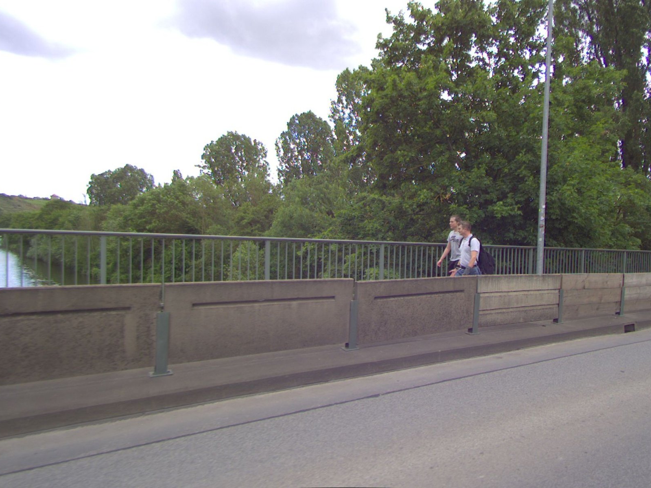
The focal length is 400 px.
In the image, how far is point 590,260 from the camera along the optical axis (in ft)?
39.4

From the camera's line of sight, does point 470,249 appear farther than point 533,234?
No

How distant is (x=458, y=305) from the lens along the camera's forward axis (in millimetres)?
5695

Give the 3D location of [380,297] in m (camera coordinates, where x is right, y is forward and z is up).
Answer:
(0.70, 5.03, -0.65)

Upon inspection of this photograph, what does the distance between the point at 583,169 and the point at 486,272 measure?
9.06 metres

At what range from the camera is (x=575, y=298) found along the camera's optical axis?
715cm

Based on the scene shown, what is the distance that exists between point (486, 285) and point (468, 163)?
25.5ft

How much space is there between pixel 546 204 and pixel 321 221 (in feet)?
75.7

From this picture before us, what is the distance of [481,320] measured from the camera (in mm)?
5964

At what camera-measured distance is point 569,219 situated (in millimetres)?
11142

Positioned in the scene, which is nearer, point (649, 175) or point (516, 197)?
point (516, 197)

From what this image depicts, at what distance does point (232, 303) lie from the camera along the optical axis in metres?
4.14

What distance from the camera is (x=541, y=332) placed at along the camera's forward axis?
6.11 meters

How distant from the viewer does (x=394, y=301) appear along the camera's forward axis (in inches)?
204

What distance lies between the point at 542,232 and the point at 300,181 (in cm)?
4477

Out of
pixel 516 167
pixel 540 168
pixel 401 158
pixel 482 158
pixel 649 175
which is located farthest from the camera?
pixel 649 175

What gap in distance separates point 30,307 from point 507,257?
9.76 metres

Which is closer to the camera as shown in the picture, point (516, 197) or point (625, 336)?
point (625, 336)

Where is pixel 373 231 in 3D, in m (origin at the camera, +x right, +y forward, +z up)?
(1.57, 12.99, 0.40)

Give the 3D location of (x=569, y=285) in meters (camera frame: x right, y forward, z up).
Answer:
(4.40, 6.99, -0.72)

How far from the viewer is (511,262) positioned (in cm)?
1174

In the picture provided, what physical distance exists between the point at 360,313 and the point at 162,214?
70.0 m

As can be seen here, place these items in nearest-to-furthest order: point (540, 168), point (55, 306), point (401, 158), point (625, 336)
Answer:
point (55, 306), point (625, 336), point (540, 168), point (401, 158)
